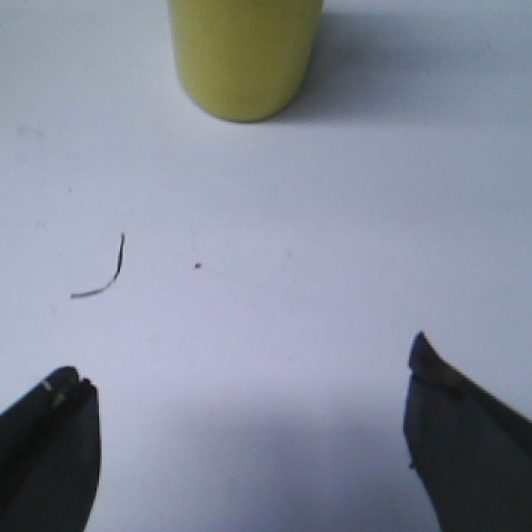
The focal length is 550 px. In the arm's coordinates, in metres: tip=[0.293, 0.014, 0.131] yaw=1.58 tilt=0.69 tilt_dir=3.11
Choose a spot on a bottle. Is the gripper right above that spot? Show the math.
Bottle: pixel (242, 54)
Spot straight below the gripper: (242, 421)
Gap right in the image ≈ 0.002 m
Gap up in the image ≈ 0.134 m
Image right, in the arm's axes = (cos(yaw), sin(yaw)) = (cos(1.58), sin(1.58)) = (-0.009, 1.000)
Image up, in the arm's axes = (-sin(yaw), cos(yaw)) = (-1.000, -0.009)
Move = gap right × image right + gap up × image up = 0.002 × (-0.009, 1.000) + 0.134 × (-1.000, -0.009) = (-0.134, 0.001) m
Goal = tip + move = (0.293, 0.014) + (-0.134, 0.001) = (0.159, 0.015) m
Length of the move = √((-0.134)² + 0.001²) = 0.134 m
Lined up (within 0.02 m)? 0.134 ≥ 0.02, so no
